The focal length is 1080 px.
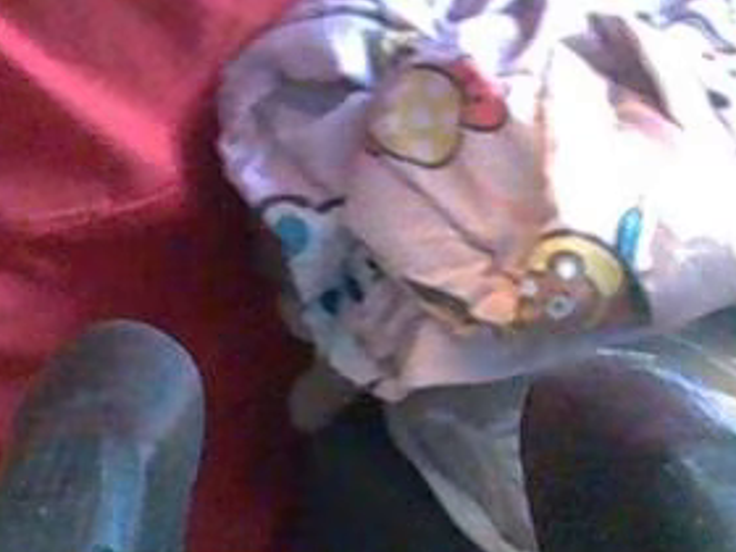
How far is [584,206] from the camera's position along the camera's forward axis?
547 millimetres

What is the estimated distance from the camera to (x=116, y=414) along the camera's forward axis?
0.078 m

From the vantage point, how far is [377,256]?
0.597 metres

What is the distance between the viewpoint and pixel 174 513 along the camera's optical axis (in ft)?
0.254

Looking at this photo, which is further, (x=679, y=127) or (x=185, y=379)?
(x=679, y=127)

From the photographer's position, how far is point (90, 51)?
0.508 metres

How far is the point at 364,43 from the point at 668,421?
23.15 inches

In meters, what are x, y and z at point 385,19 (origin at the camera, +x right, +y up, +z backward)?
(0.009, 0.154, -0.661)

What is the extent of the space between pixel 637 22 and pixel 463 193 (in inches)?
5.86

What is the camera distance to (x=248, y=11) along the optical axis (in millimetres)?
614

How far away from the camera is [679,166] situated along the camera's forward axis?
586 millimetres

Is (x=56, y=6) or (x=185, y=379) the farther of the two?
(x=56, y=6)

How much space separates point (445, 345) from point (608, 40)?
0.669 ft

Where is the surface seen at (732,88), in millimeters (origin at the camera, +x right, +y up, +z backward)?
(216, 111, -661)

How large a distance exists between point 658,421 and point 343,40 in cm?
58.7

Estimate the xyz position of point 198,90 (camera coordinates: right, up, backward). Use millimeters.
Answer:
(-99, 107, -622)

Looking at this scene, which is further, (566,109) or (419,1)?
(419,1)

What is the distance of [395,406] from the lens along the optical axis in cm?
72.2

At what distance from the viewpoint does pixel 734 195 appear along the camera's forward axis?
58.5 cm

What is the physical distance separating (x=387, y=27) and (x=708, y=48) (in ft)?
0.948

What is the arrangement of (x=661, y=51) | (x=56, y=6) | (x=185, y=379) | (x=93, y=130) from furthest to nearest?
(x=661, y=51)
(x=93, y=130)
(x=56, y=6)
(x=185, y=379)

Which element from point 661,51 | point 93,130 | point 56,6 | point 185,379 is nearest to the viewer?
point 185,379

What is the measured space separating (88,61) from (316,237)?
168 millimetres
